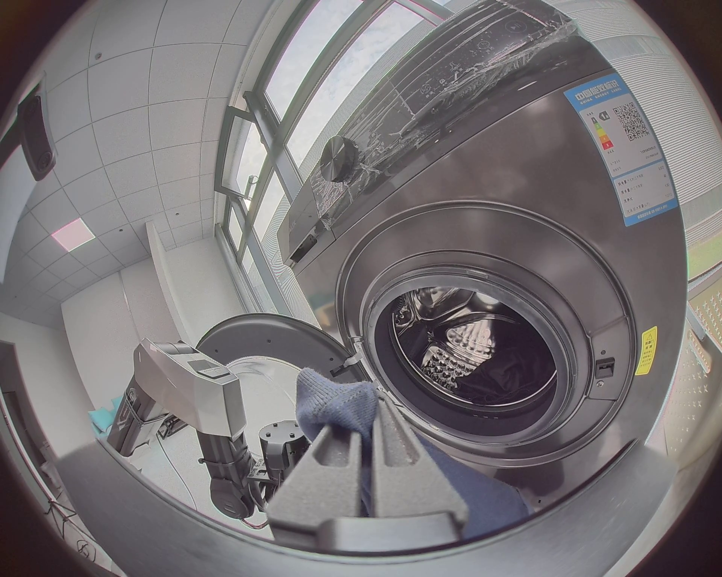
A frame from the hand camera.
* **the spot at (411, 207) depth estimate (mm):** 193
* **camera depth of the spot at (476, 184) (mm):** 141
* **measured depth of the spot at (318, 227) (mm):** 303
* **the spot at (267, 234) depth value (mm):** 2323
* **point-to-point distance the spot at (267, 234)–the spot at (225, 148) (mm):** 1248
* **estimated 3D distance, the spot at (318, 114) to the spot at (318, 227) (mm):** 1464
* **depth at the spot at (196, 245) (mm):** 3172
